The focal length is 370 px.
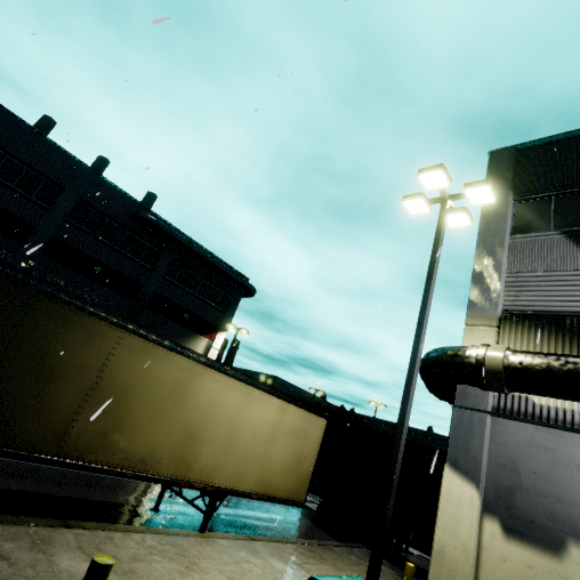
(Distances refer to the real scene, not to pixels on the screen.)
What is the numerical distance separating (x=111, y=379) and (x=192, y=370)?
72.4 inches

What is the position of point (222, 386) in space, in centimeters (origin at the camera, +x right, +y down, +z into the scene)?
(-172, 245, 977)

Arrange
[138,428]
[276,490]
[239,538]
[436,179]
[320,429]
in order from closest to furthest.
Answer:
1. [138,428]
2. [436,179]
3. [239,538]
4. [276,490]
5. [320,429]

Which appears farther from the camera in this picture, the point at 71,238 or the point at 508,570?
the point at 71,238

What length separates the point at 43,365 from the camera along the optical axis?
7.08 metres

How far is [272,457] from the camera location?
1098cm

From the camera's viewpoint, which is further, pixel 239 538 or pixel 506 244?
pixel 506 244

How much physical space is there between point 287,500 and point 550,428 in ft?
24.6

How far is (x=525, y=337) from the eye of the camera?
10232 mm

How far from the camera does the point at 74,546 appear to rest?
22.3 ft

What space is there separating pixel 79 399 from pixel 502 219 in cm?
1317

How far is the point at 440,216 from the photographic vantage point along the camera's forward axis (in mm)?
9598

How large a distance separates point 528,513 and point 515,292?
229 inches

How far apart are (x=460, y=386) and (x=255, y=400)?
5952 millimetres

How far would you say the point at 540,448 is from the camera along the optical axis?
8936mm

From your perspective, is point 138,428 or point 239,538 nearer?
point 138,428

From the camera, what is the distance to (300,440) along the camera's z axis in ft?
38.8

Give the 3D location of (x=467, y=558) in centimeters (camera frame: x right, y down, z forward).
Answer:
(419, 626, 881)

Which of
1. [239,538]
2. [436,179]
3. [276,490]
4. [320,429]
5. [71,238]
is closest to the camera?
[436,179]

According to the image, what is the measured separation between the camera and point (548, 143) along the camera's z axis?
12.6 meters

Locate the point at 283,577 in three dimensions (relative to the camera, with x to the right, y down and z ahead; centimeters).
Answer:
(-10, 636, 865)

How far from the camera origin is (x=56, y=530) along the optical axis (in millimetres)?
7156

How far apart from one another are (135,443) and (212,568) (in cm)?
292
